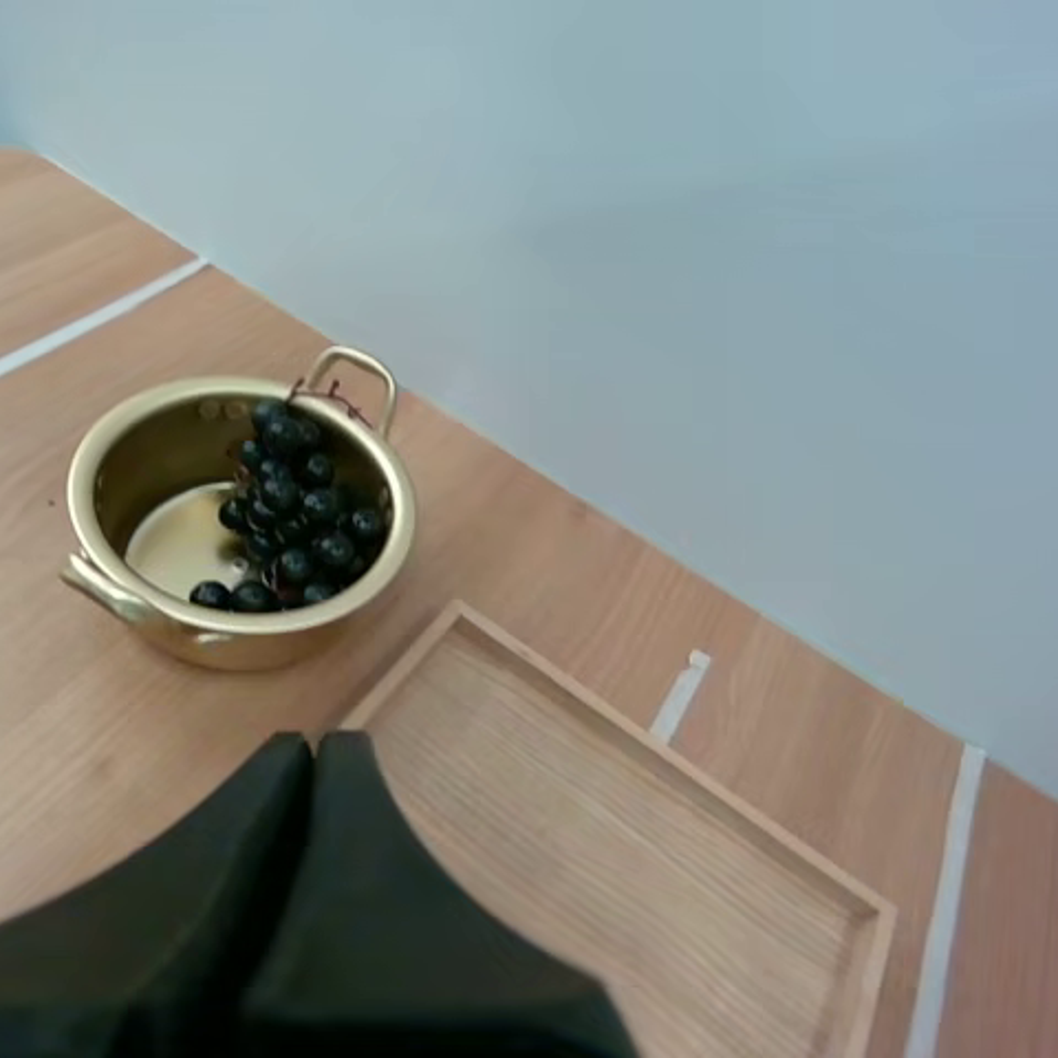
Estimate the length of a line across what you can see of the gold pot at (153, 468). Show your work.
True span ≈ 15.5 cm
Opposite edges: (206, 378), (271, 666)
Span in the image = sqrt((271 - 206)^2 + (666 - 378)^2) = 295 px
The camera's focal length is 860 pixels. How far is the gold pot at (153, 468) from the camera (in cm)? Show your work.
Depth = focal length * true span / span in the image = 860 * 15.5 / 295 = 45.2 cm
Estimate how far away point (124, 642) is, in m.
0.427
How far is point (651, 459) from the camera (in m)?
0.522
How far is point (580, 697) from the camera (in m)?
0.441
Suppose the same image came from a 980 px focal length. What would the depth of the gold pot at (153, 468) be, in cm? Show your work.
Depth = focal length * true span / span in the image = 980 * 15.5 / 295 = 51.5 cm
